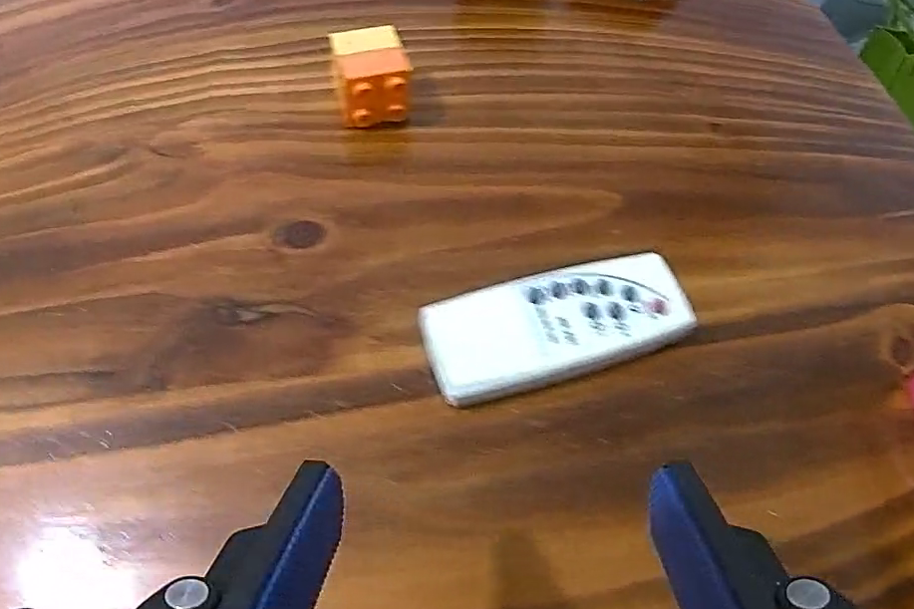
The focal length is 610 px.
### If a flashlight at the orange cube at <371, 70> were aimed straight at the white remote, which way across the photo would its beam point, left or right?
right

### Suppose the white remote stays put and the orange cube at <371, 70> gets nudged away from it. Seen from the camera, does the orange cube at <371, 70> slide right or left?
left

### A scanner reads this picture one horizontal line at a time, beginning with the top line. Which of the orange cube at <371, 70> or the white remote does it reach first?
the orange cube

